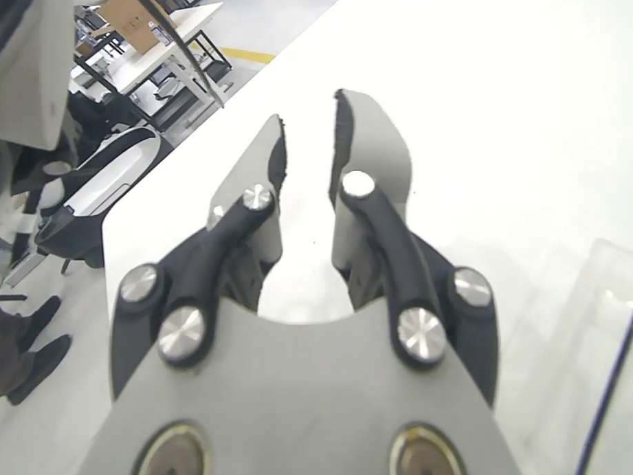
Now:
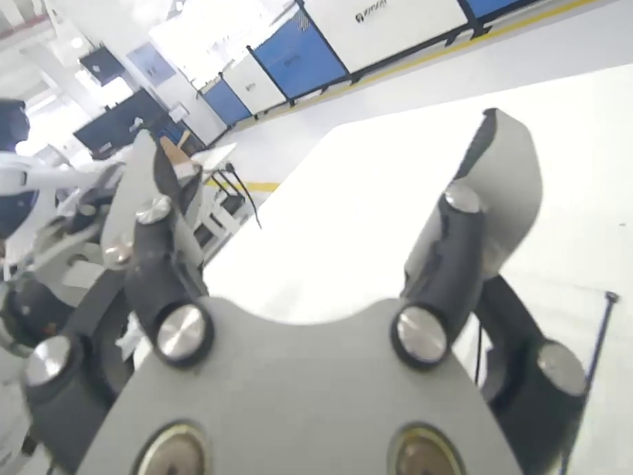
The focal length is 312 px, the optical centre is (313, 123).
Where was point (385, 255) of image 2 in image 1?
[419, 173]
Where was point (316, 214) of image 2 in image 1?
[320, 101]
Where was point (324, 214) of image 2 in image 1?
[330, 102]
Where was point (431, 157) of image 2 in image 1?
[499, 44]
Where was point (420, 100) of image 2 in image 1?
out of view
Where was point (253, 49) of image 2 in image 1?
out of view
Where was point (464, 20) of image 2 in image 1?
out of view
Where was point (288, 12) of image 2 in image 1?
out of view
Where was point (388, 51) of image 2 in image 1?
out of view
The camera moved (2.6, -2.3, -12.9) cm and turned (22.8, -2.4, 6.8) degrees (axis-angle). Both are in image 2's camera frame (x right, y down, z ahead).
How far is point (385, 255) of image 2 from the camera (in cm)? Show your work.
Same point in image 1: (419, 173)
Lens distortion: small
With the camera's turn undone = (419, 173) rotated by (-22.8, 2.4, -6.8) degrees = (466, 302)
Shift in x = 466 - 385 = 81 px
Pixels from centre = 466 - 313 = 153 px
Depth = (focal length * move right - pixels from centre * move ahead) / shift = (312 * 2.6 - 153 * (-12.9)) / 81 = (811.2 - (-1973.7)) / 81 = 2784.9 / 81 = 34.4 cm
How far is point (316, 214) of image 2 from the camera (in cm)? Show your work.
Same point in image 1: (320, 101)
Lens distortion: small
With the camera's turn undone = (320, 101) rotated by (-22.8, 2.4, -6.8) degrees = (339, 227)
Shift in x = 339 - 316 = 23 px
Pixels from centre = 339 - 313 = 26 px
Depth = (focal length * move right - pixels from centre * move ahead) / shift = (312 * 2.6 - 26 * (-12.9)) / 23 = (811.2 - (-335.4)) / 23 = 1146.6 / 23 = 49.9 cm
